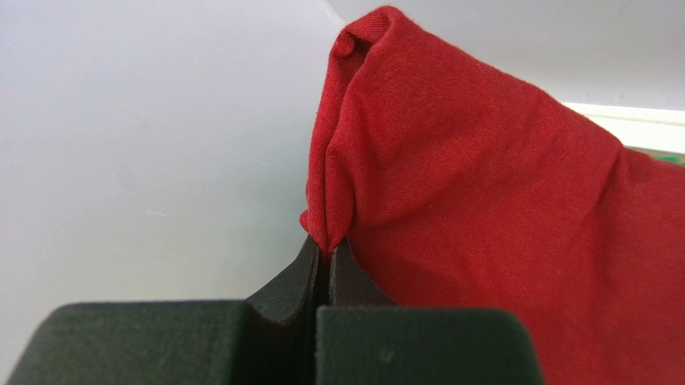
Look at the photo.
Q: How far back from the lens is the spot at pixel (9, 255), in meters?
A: 0.186 m.
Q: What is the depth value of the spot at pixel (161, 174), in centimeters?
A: 23.4 cm.
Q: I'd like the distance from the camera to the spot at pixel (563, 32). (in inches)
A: 9.7 in.
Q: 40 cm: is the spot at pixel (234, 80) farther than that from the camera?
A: No.
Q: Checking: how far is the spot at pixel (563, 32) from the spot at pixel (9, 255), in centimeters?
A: 37.5 cm.
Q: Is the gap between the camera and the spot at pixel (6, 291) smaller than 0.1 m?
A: No.
